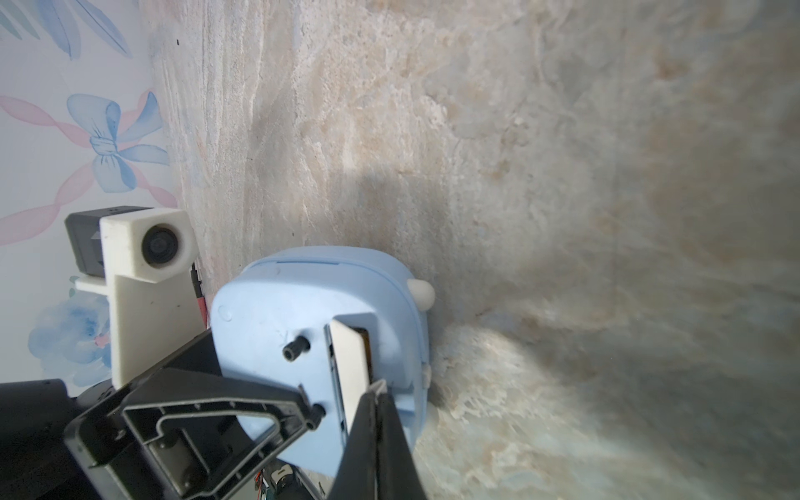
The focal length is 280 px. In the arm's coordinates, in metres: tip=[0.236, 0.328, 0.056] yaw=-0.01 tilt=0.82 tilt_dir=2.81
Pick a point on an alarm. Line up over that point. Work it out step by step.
Alarm: pixel (269, 321)
Spot straight below the gripper: (416, 384)
Offset right in the image ~ -0.044 m
Offset up in the image ~ 0.022 m
Image right, in the arm's axes = (cos(yaw), sin(yaw)) = (cos(-0.01), sin(-0.01)) = (1.000, -0.010)
Image up, in the arm's axes = (-sin(yaw), cos(yaw)) = (0.010, 1.000)
Move = offset right * image right + offset up * image up = -0.044 * (1.000, -0.010) + 0.022 * (0.010, 1.000) = (-0.044, 0.022) m
Goal = tip + move = (0.236, 0.328) + (-0.044, 0.022) = (0.192, 0.350) m
Distance to move = sqrt((-0.044)**2 + 0.022**2) = 0.049 m
Lined up before the move (within 0.02 m)? 0.049 >= 0.02, so no
